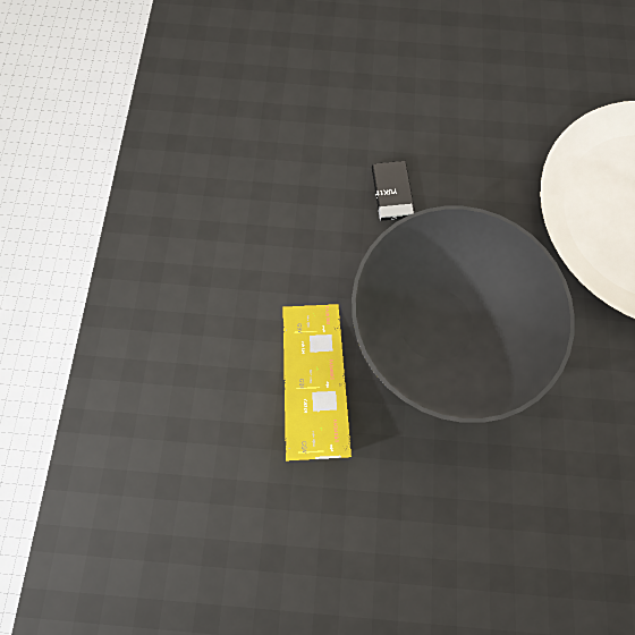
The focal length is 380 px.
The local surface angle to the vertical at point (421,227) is 17 degrees.
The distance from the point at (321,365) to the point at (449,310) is 5 inches.
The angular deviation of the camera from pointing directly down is 12 degrees.
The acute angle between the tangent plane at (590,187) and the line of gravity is 90 degrees.
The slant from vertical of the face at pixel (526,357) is 30 degrees.
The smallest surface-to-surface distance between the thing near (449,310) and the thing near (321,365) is 1 inch.
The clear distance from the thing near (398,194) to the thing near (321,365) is 4 inches.
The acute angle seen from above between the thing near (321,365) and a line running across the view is 87 degrees.
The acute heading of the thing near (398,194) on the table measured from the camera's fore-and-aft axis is 9 degrees.
